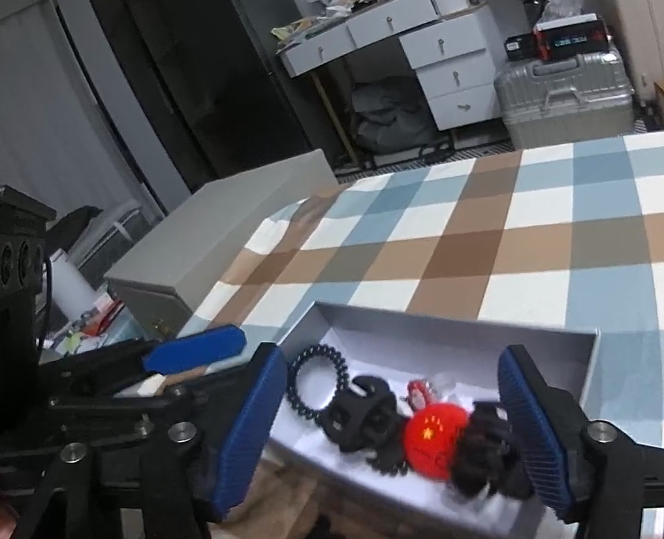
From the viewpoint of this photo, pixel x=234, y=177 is 84 centimetres away.
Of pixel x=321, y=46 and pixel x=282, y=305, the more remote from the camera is pixel x=321, y=46.
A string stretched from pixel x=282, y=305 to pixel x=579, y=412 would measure 36 centimetres.
